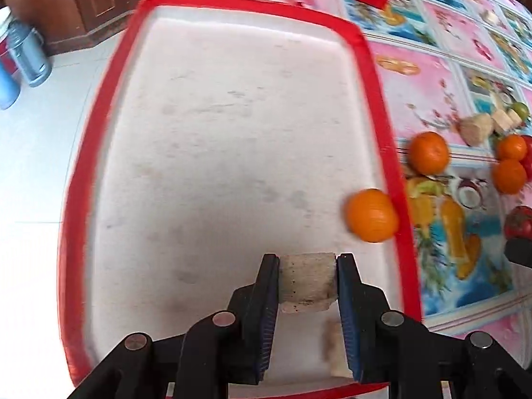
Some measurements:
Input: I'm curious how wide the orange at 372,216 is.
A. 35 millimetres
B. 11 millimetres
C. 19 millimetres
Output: A
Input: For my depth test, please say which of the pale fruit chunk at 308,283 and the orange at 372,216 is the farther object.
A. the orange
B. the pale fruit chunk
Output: A
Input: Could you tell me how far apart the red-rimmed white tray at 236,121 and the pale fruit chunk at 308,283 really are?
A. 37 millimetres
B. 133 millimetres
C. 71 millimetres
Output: B
